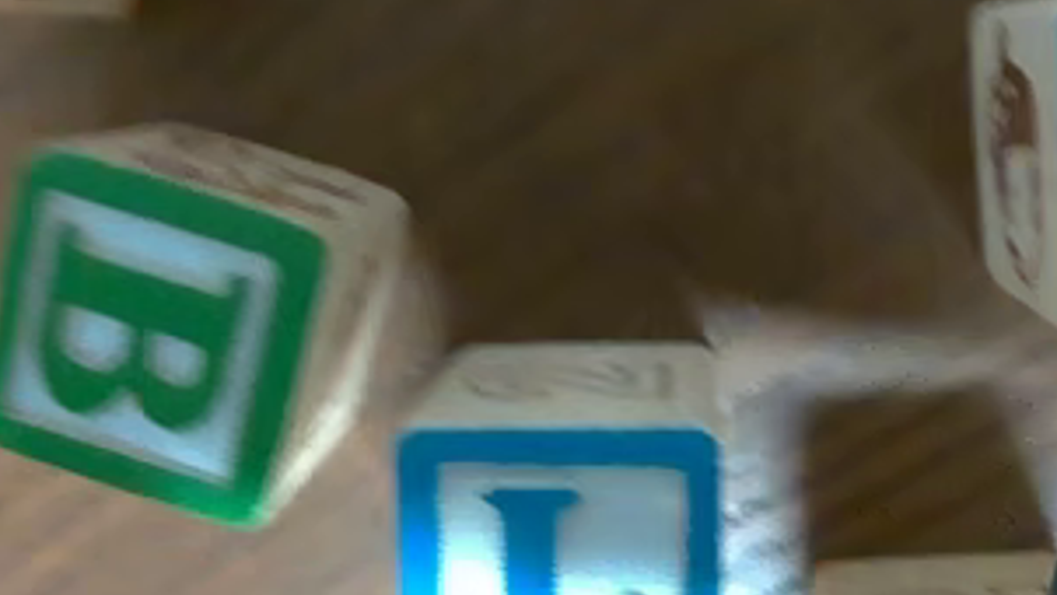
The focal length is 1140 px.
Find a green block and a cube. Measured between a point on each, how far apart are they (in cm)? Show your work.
Green block: at (159, 278), depth ≈ 10.2 cm
Cube: at (558, 446), depth ≈ 10.2 cm
Offset in the image plane ≈ 3.9 cm
Depth offset = 10.2 - 10.2 = 0.0 cm
Straight-line distance = √(offset in the image plane² + depth offset²) = √(3.9² + 0.0²) = 3.9 cm
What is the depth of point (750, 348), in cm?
12.9
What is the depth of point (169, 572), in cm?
14.0
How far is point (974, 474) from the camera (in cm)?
13.0
